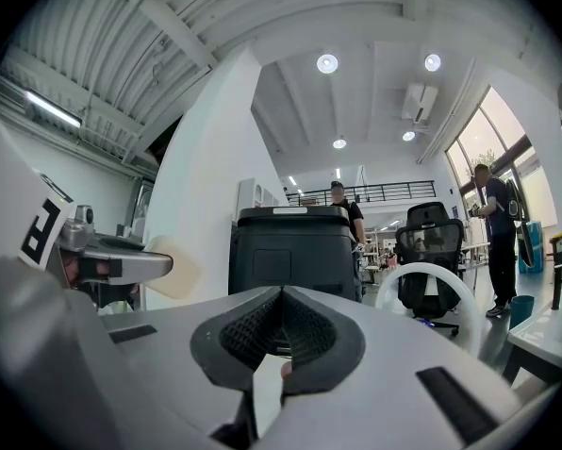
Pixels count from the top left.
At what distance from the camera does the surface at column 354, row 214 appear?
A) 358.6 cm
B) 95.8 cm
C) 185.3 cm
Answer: C) 185.3 cm
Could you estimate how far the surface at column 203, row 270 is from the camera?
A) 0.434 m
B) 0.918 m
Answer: A) 0.434 m
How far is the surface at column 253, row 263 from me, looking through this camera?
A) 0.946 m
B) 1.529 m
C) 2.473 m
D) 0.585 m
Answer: D) 0.585 m
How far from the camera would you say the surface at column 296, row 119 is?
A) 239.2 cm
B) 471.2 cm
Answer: B) 471.2 cm
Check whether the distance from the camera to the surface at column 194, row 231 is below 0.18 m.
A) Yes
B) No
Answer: B) No
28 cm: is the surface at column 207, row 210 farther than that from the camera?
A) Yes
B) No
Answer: A) Yes
